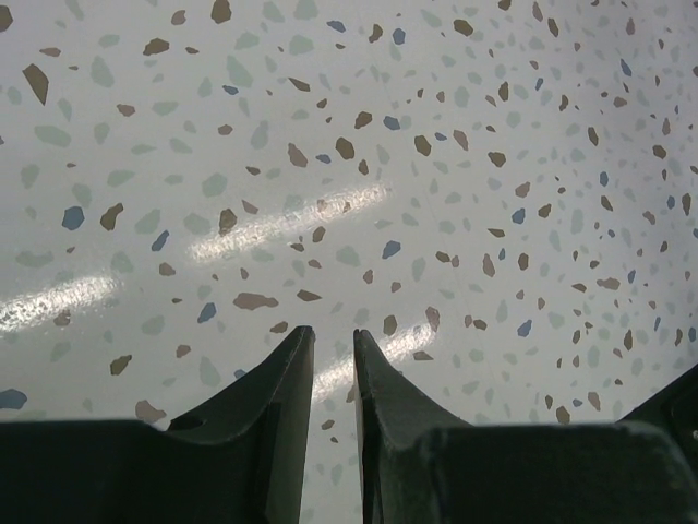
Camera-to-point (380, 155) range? 35.0 cm
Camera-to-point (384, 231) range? 34.4 cm
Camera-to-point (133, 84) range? 29.2 cm
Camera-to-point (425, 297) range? 35.0 cm
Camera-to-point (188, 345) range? 28.6 cm
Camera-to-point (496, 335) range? 36.9 cm
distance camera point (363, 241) 33.7 cm
